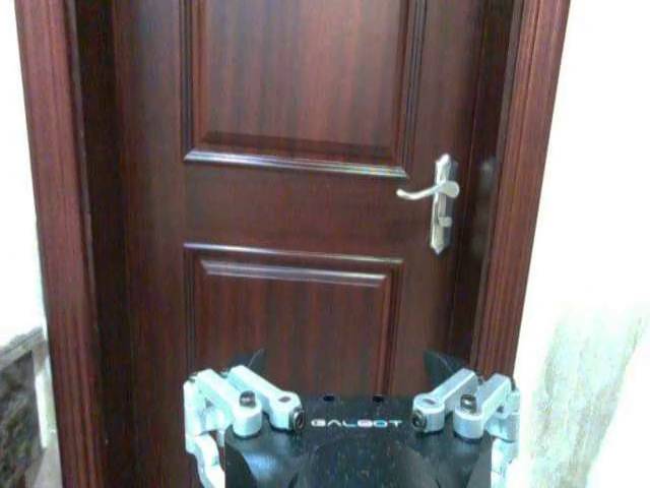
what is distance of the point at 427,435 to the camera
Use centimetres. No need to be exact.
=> About 13 centimetres.
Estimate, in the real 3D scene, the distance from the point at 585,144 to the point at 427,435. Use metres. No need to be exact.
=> About 0.64 metres.
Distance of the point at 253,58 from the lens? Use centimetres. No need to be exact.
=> About 64 centimetres.
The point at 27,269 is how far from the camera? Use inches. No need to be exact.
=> About 24 inches.
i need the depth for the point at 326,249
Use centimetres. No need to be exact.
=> About 70 centimetres.
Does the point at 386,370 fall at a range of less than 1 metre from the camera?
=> Yes.
